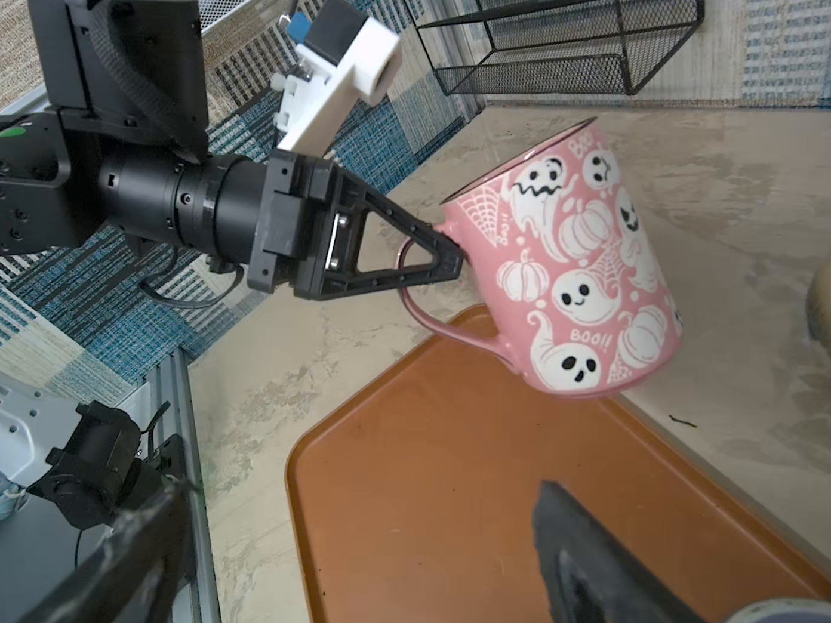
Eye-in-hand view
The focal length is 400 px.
If a crop mistakenly cut the pink ghost-print mug out of the photo, which half was removed, left or right?
1) right 2) left
Answer:
1
Would the horizontal pixel coordinate of the centre be larger than that of the pink ghost-print mug?
1) no 2) yes
Answer:
1
